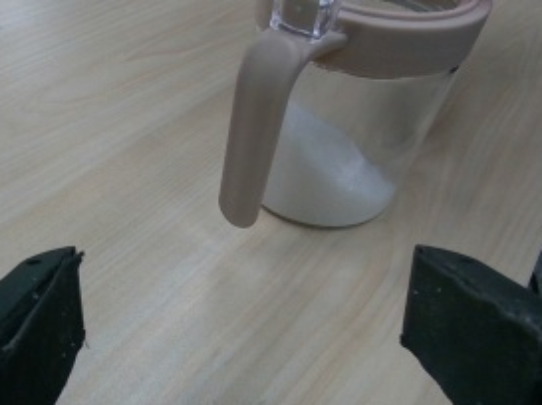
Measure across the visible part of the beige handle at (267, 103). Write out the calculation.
True size ≈ 6.3 cm
Edges: (219, 199), (301, 38)
Size in pixels = √((301 − 219)² + (199 − 38)²) = 181 px
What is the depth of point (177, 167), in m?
0.224
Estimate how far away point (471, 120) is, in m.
0.275
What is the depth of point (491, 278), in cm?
7.9
